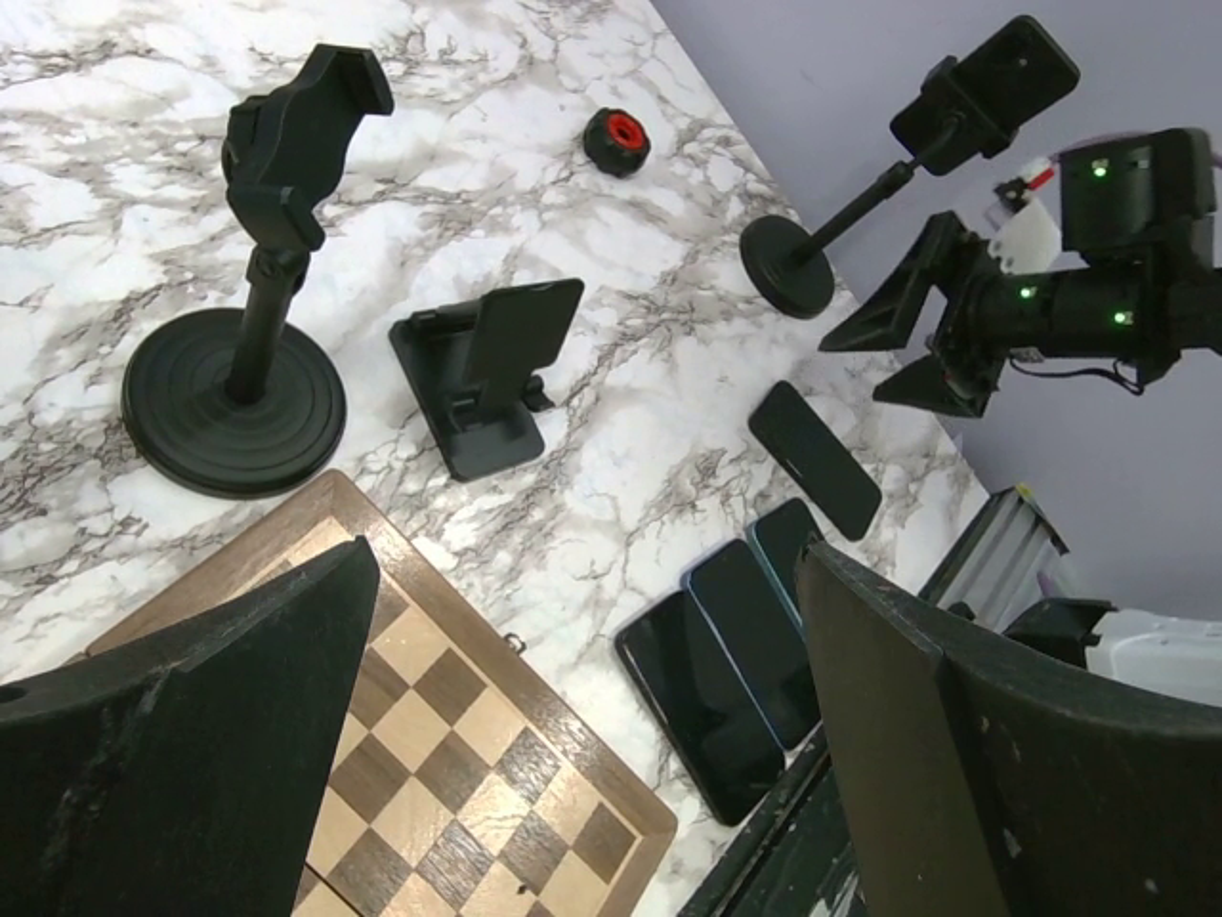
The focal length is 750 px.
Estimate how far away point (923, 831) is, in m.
0.089
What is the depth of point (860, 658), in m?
0.111
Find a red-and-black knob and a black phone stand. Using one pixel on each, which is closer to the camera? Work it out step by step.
Red-and-black knob: pixel (617, 142), depth ≈ 63.5 cm
Black phone stand: pixel (472, 354), depth ≈ 41.4 cm
Comparison: 41.4 < 63.5
Closer: black phone stand
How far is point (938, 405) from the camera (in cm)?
56.9
